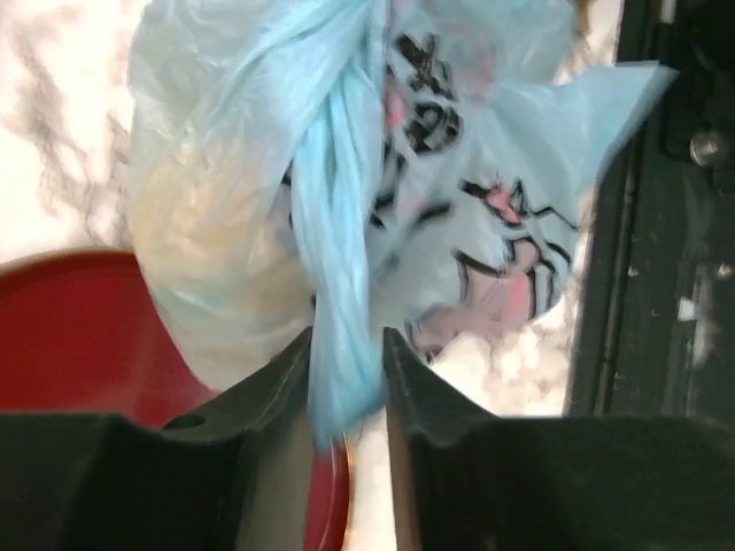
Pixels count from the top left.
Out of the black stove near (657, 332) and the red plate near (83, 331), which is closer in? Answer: The red plate is the nearer one.
